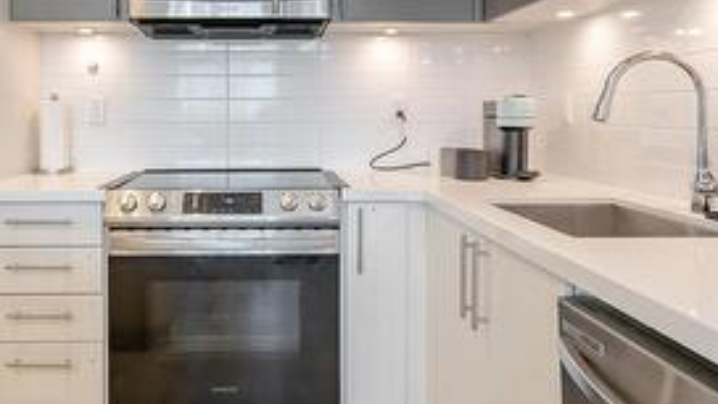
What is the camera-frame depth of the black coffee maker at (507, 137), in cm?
233.4
